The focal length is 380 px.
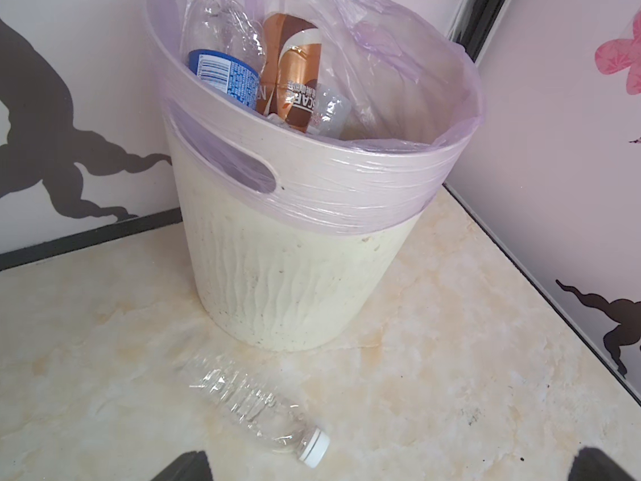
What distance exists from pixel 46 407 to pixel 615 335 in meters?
0.773

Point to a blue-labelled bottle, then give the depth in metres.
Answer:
(220, 72), 0.323 metres

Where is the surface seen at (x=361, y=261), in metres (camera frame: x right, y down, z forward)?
(0.037, 0.017, 0.328)

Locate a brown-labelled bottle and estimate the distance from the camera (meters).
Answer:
[291,72], 0.386 meters

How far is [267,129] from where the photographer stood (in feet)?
0.746

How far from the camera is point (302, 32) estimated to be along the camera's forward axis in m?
0.380

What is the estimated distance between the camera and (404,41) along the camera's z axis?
0.392 metres

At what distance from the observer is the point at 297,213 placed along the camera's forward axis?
0.270 meters

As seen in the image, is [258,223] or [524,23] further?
[524,23]

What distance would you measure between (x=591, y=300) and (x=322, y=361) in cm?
48.8

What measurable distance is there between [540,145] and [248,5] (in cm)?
49.1

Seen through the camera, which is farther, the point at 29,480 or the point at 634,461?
the point at 634,461

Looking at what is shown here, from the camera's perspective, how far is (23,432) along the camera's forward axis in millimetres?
381

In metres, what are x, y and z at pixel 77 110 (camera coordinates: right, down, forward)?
(-0.247, -0.125, 0.456)

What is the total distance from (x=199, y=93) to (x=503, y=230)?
0.640 m

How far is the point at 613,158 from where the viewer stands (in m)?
0.510

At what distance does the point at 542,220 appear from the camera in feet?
2.070

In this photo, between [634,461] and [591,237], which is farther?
[591,237]

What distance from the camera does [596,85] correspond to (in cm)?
50.8
